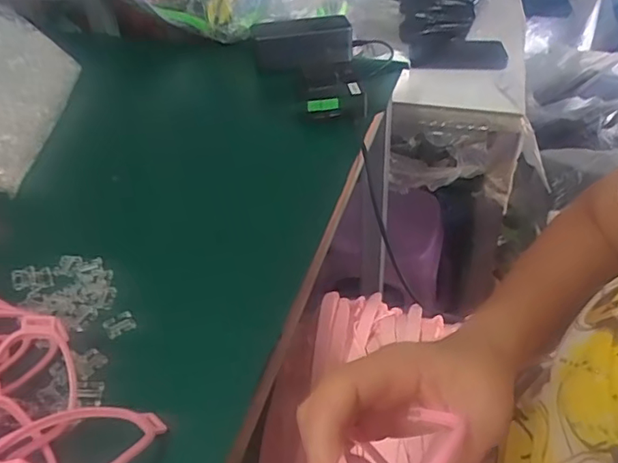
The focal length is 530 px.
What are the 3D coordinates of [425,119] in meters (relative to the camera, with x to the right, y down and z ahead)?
(0.175, -0.167, 0.775)

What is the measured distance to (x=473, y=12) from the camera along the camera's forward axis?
35.24 inches

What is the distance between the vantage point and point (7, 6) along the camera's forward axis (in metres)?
0.863

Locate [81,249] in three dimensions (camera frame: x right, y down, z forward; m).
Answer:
(-0.329, 0.026, 0.792)

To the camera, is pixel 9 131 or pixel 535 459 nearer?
pixel 535 459

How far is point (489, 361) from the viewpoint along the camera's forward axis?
0.268 metres

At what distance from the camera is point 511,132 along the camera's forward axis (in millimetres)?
750

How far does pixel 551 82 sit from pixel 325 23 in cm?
98.8

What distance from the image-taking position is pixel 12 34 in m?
0.688

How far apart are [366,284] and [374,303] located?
415 millimetres

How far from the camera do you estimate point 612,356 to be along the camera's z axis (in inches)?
10.26

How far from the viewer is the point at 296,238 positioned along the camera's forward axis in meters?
0.924

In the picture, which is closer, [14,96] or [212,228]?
[14,96]

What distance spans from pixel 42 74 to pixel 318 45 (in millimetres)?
342

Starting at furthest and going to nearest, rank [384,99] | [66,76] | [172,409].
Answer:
1. [66,76]
2. [384,99]
3. [172,409]

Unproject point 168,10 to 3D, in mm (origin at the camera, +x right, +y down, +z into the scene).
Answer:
(-212, -336, 803)

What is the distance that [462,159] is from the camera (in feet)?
2.672

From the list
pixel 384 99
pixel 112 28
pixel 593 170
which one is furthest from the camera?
pixel 593 170

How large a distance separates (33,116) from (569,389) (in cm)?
57.9

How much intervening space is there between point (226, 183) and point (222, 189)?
1.2 centimetres

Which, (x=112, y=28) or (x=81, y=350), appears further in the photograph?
(x=112, y=28)

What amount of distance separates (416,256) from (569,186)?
33.6cm

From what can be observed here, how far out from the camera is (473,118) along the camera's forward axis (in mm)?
757
